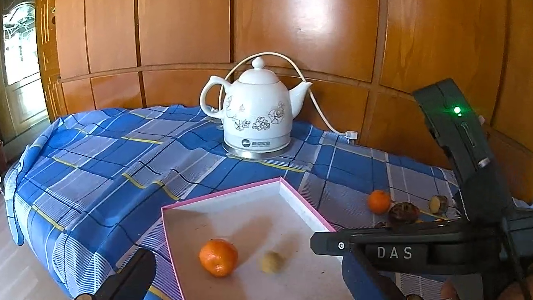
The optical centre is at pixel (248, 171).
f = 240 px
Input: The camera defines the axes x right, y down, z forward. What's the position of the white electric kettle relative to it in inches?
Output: (0.8, -5.4, 17.0)
